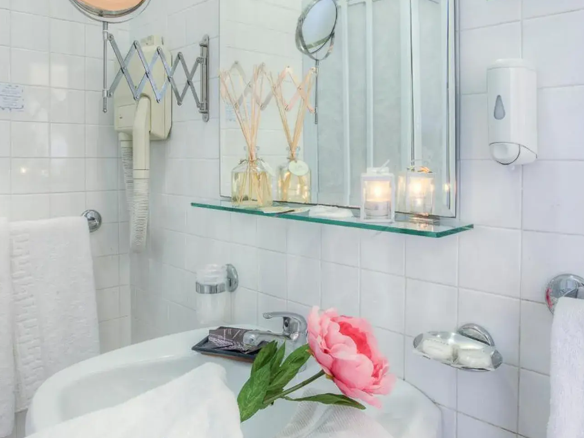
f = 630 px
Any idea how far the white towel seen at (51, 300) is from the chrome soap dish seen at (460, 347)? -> 1.00m
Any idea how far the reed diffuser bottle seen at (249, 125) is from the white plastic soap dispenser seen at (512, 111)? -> 0.59m
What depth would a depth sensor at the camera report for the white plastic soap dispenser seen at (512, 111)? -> 0.86m
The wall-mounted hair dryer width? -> 0.13m
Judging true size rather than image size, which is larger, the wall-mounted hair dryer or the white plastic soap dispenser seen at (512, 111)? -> the wall-mounted hair dryer
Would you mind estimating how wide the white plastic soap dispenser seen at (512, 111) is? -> 0.07m
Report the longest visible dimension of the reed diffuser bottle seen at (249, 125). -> 0.30m
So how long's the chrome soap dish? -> 0.13m
